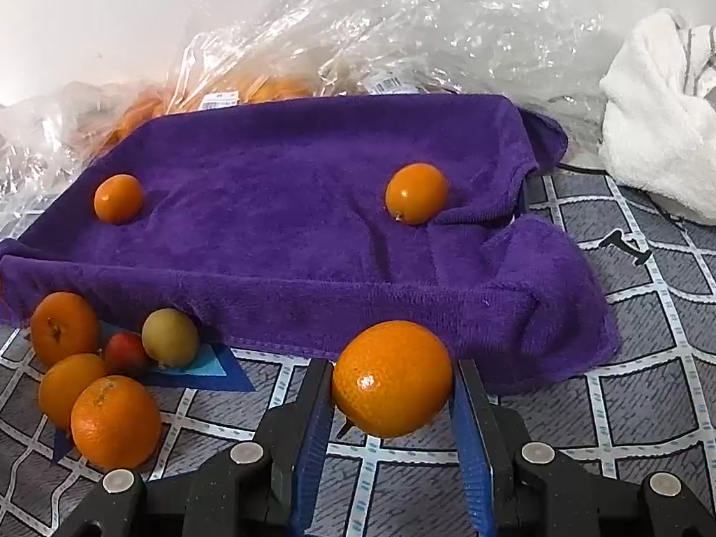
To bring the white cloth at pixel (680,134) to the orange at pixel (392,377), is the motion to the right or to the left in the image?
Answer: Left.
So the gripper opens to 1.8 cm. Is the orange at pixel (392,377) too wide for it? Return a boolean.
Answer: True
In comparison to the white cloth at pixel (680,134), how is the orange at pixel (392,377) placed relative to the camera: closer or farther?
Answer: Closer.
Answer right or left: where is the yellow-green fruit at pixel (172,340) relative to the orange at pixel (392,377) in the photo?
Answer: Left.
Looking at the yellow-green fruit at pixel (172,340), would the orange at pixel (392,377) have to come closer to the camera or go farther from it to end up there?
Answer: Farther.
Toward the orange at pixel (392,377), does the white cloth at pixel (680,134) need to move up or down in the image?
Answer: Down.
